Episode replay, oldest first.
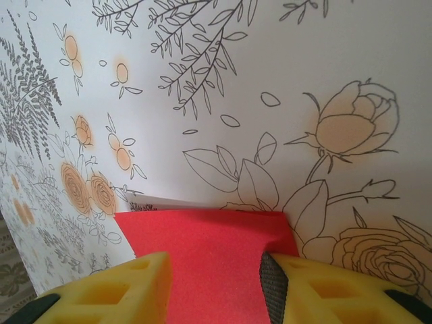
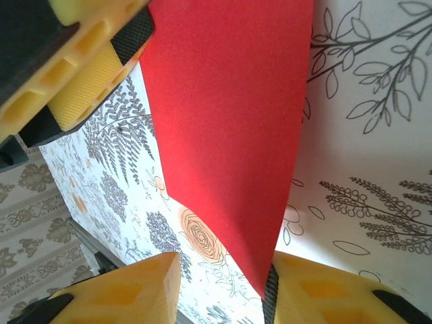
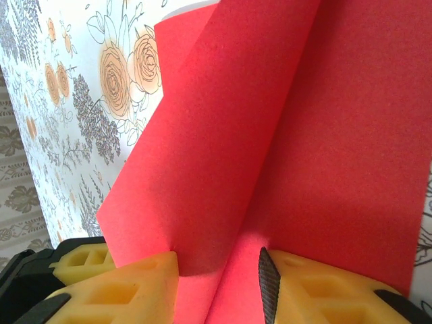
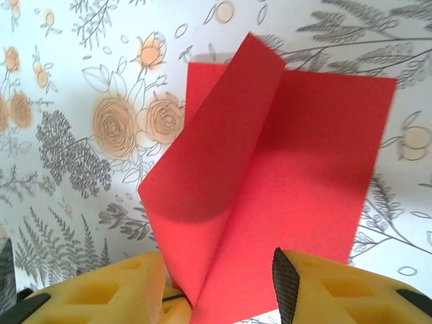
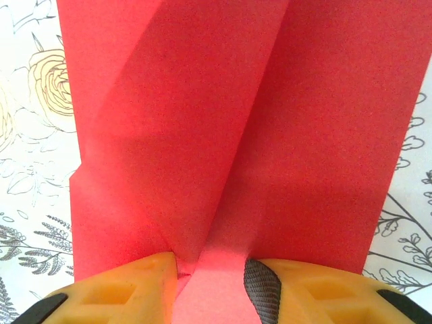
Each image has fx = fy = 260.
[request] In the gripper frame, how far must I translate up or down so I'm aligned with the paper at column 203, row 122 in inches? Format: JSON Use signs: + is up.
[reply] {"up_in": 2.0}
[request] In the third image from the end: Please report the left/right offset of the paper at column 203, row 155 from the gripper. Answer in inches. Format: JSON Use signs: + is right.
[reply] {"right_in": -0.2}
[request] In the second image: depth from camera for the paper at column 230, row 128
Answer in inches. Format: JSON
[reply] {"value_in": 3.9}
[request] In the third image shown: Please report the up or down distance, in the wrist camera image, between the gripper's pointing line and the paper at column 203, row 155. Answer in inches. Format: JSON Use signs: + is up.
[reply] {"up_in": 1.6}
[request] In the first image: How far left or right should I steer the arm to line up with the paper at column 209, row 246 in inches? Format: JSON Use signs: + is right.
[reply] {"right_in": -0.2}
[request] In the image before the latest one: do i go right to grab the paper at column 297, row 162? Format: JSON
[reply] {"value": true}
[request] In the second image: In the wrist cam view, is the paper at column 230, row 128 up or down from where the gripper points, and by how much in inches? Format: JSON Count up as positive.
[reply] {"up_in": 1.6}
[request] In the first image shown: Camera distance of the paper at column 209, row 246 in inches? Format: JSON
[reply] {"value_in": 4.3}
